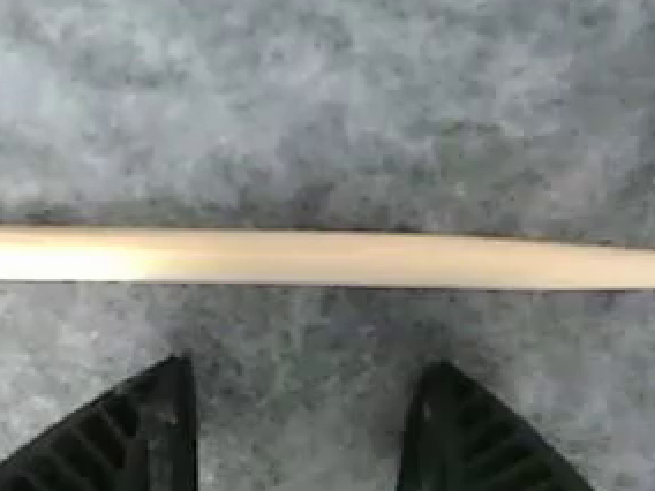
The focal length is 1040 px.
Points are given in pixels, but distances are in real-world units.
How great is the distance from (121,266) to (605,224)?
0.052 m

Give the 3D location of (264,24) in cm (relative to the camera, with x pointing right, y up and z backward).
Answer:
(-0.6, 2.2, -10.5)

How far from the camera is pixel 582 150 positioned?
0.112 m

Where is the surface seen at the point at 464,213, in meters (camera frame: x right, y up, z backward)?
(0.015, 0.003, -0.114)

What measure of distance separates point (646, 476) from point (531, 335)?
24mm

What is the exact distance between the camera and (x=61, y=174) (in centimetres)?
10.9

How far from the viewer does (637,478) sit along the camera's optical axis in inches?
5.05

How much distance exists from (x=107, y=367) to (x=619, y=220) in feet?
0.193

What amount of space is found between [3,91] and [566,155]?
0.194 ft

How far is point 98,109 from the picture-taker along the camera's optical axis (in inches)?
4.19

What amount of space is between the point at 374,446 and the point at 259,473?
0.014 meters

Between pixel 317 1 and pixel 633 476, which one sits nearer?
pixel 317 1

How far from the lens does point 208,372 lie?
0.119 meters

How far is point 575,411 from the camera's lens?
12.4cm

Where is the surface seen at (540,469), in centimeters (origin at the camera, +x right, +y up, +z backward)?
(2.0, -2.1, -10.2)

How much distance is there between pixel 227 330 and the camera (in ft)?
0.386

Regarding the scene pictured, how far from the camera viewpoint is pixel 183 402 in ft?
0.370

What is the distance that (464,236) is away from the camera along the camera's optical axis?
115 mm
